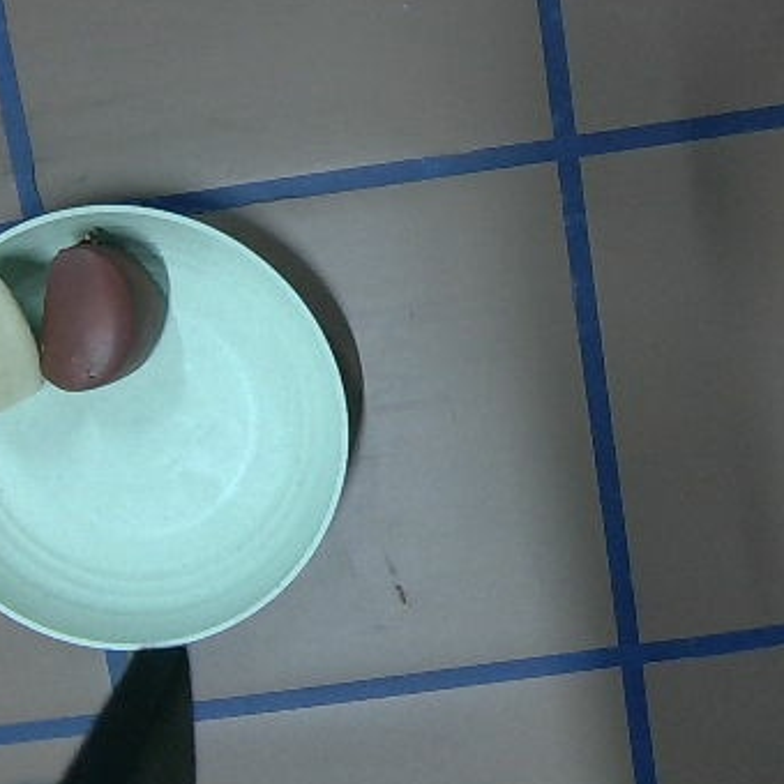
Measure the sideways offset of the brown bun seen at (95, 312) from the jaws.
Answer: left: 6.1 inches
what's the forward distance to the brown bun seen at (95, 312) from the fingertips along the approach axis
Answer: ~11.5 inches
